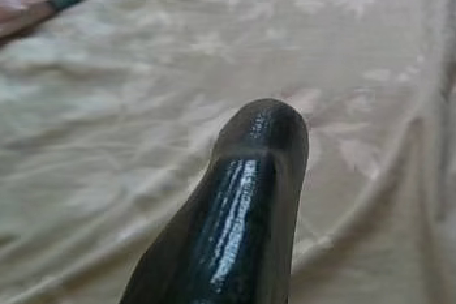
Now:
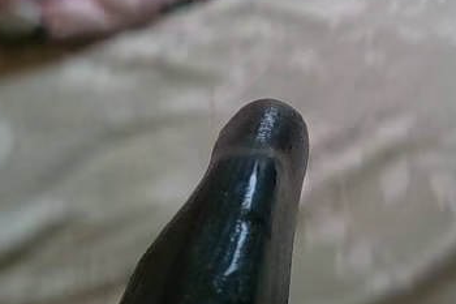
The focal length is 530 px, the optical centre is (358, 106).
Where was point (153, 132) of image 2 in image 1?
[65, 140]
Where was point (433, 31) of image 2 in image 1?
[329, 0]
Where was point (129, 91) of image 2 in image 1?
[32, 102]
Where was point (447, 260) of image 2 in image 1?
[360, 219]
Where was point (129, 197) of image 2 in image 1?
[53, 209]
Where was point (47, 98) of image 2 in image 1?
out of view
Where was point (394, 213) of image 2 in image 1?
[309, 184]
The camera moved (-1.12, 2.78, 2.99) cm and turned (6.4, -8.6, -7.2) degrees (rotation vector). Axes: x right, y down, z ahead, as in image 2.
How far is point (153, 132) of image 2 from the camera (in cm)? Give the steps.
Match in image 1: (65, 140)
Lens distortion: small
Without the rotation = (65, 140) rotated by (-6.4, 8.6, 7.2) degrees = (154, 165)
Parallax in y = 165 - 132 = 33 px
Pixels from centre = 165 - 106 = 59 px
Depth = (focal length * move down - pixels from centre * move ahead) / parallax = (530 * 2.78 - 59 * 2.99) / 33 = (1473.4 - 176.41) / 33 = 1296.99 / 33 = 39.3 cm
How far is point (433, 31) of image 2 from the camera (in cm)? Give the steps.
Match in image 1: (329, 0)
Lens distortion: small
Without the rotation = (329, 0) rotated by (-6.4, 8.6, 7.2) degrees = (418, 62)
Parallax in y = 62 - 31 = 31 px
Pixels from centre = 62 - 106 = -44 px
Depth = (focal length * move down - pixels from centre * move ahead) / parallax = (530 * 2.78 - (-44) * 2.99) / 31 = (1473.4 - (-131.56)) / 31 = 1604.96 / 31 = 51.8 cm
